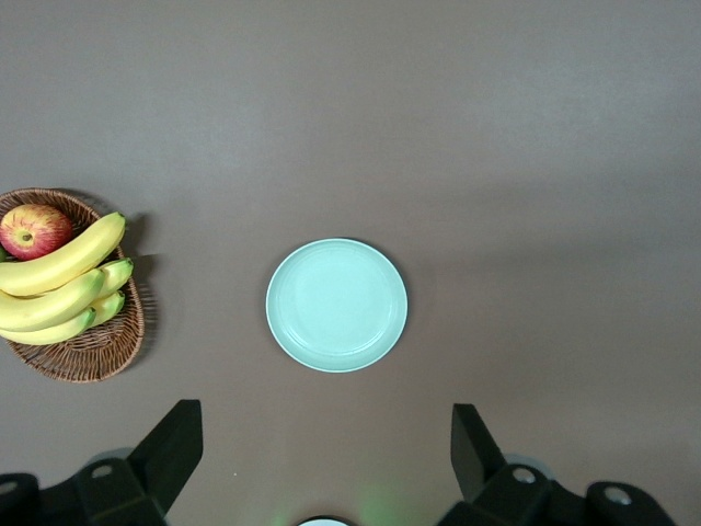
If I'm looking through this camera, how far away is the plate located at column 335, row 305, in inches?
roughly 24.4 in
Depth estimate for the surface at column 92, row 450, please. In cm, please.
roughly 67.4 cm
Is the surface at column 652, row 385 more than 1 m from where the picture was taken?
no
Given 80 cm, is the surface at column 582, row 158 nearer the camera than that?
yes
